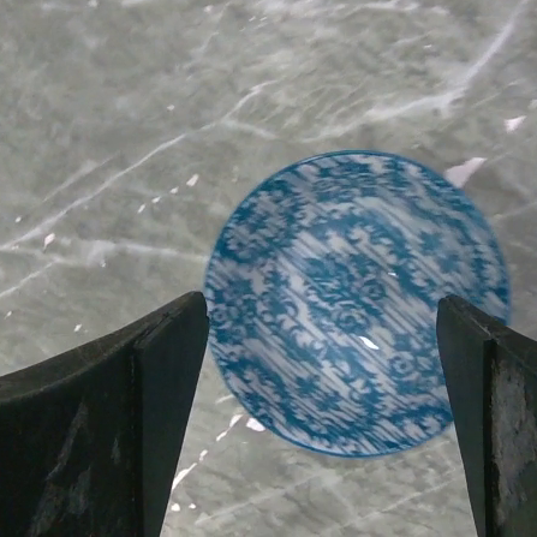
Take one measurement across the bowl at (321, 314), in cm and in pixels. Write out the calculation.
Real size: about 11.8 cm
Opposite edges: (276, 433), (425, 167)
Size in pixels = sqrt((425 - 276)^2 + (433 - 167)^2) = 305 px
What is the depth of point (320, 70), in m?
0.24
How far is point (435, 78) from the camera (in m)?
0.24
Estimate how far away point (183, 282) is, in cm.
24.2
